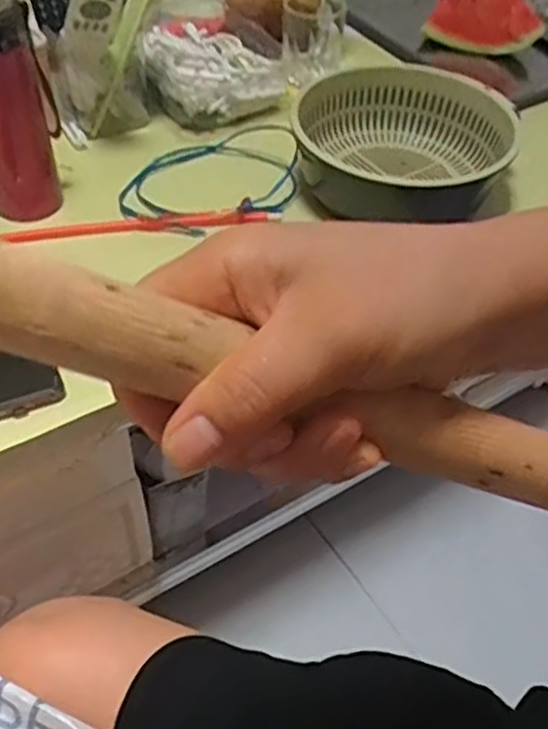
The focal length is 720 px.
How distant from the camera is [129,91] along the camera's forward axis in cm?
85.9

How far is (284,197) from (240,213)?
0.072 meters

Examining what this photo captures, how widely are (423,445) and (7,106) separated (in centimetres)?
58.5

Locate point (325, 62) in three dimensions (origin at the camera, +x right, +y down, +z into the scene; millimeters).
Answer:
(67, -389, 964)

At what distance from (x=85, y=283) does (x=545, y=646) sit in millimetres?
1465

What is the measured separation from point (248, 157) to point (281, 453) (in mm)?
656

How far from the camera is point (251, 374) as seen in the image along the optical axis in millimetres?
198

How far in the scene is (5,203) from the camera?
72.6 centimetres

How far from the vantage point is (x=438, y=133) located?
0.850 meters

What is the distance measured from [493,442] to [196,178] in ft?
1.990

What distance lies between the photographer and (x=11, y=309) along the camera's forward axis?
0.191 metres

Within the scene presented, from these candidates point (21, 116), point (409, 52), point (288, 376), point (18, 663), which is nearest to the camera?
point (288, 376)

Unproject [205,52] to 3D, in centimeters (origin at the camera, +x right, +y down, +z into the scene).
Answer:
(-8.8, -40.0, 96.1)

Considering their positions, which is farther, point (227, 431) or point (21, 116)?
point (21, 116)

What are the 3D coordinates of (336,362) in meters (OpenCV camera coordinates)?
(0.017, -0.001, 0.201)

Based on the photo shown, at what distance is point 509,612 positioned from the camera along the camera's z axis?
1414 millimetres

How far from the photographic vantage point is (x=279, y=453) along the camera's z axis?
0.218m

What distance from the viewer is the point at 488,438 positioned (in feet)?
0.801

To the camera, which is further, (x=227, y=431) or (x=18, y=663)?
(x=18, y=663)

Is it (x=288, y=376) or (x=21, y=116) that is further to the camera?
(x=21, y=116)

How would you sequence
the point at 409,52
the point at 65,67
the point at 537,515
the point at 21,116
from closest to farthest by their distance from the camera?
the point at 21,116 → the point at 65,67 → the point at 409,52 → the point at 537,515

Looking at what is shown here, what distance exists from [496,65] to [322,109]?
14.03 inches

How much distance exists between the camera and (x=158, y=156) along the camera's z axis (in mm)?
819
